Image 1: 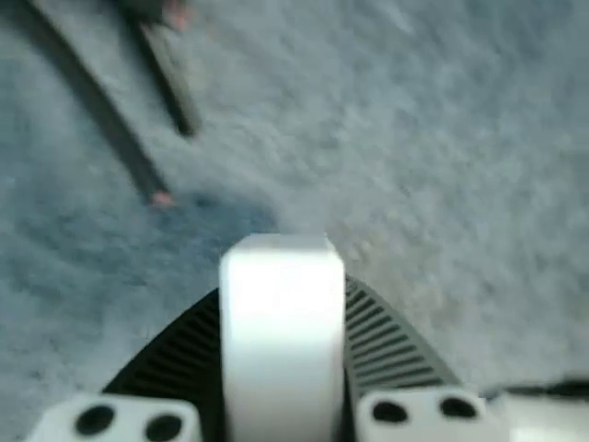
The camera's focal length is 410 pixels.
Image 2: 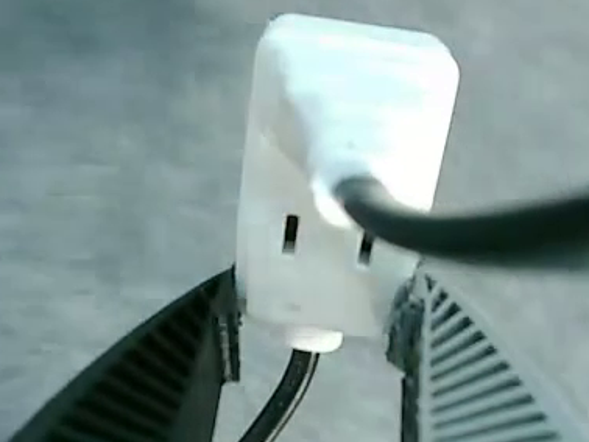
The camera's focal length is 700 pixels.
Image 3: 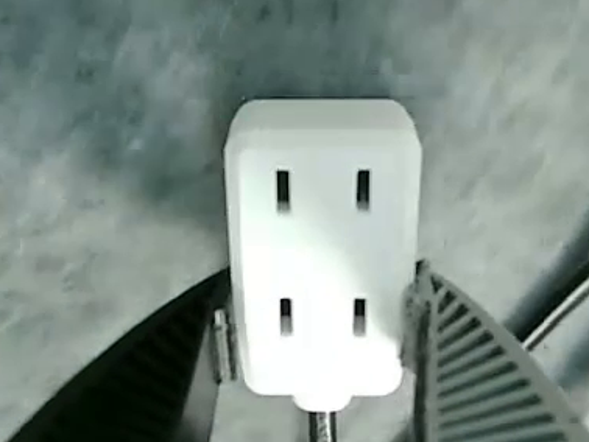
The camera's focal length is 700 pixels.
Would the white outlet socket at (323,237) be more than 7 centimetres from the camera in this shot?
yes

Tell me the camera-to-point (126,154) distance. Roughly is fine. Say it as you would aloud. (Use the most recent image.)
fifteen centimetres

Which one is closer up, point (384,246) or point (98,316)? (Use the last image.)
point (384,246)

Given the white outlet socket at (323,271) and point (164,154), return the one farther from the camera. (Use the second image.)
point (164,154)

